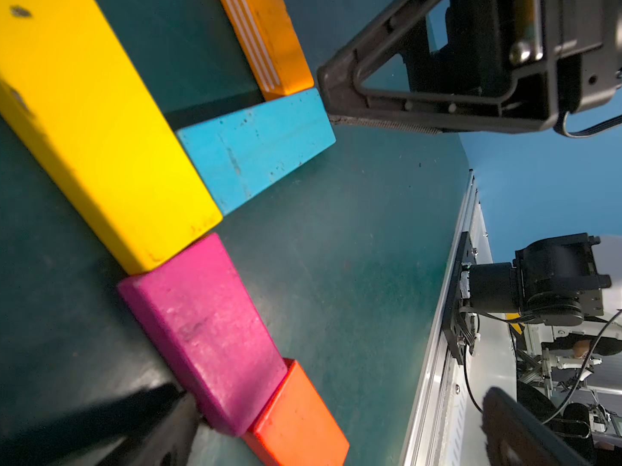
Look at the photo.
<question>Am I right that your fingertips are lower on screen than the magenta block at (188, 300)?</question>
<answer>Yes.</answer>
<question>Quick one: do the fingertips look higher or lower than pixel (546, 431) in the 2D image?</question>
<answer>Higher.</answer>
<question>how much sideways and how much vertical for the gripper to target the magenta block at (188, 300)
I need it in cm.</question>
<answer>Left 4.6 cm, up 3.0 cm.</answer>
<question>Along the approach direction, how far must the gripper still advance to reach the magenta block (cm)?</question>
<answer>0.5 cm.</answer>
